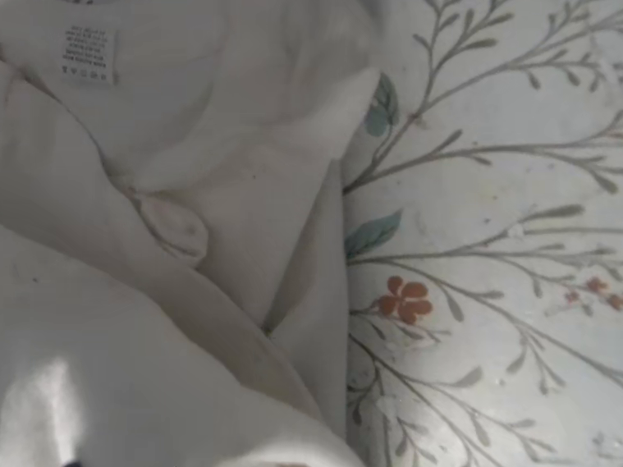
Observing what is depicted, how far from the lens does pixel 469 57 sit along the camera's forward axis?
178 millimetres

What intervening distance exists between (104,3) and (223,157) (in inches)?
3.24

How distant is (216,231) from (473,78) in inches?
3.63

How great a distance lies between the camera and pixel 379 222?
0.200m

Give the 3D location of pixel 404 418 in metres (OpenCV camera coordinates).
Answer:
(0.027, 0.059, 0.219)

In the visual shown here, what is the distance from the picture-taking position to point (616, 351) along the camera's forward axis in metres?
0.191

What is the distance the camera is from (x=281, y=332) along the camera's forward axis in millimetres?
205

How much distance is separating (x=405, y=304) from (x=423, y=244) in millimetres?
21

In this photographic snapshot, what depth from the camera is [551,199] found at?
0.184 meters

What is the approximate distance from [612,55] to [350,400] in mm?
127

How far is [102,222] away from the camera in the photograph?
8.63 inches

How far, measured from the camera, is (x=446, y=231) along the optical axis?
194mm

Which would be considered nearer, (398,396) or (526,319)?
(526,319)

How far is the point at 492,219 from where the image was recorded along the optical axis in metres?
0.189

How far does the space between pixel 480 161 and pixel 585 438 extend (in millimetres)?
80

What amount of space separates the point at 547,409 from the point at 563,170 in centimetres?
6.7

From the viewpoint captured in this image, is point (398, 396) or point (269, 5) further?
point (398, 396)

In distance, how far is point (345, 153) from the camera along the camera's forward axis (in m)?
0.196

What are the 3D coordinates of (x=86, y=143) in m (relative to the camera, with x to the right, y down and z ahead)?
(-0.096, -0.036, 0.224)

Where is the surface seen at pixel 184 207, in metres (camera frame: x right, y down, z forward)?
(-0.049, -0.009, 0.212)
